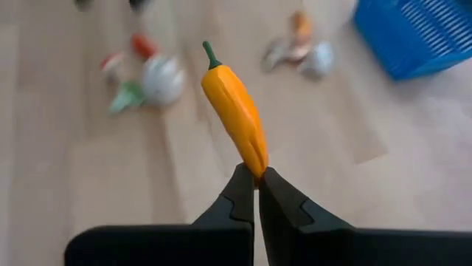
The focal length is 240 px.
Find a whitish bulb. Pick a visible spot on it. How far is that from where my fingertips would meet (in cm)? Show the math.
Where the fingertips would meet: at (260, 175), depth ≈ 10.9 cm
Whitish bulb: at (163, 77), depth ≈ 22.9 cm
Forward = object depth − fingertip depth = 22.9 − 10.9 = 12.0 cm
Right of the fingertips ≈ -8.2 cm
Down from the fingertips ≈ -7.3 cm
Distance = √(forward² + right² + down²) = √(12.0² + (-8.2)² + (-7.3)²) = 16.3 cm
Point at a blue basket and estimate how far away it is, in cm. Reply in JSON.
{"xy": [408, 21], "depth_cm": 36.5}
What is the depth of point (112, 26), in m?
0.301
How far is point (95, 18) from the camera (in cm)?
30.3
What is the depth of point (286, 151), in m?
0.258
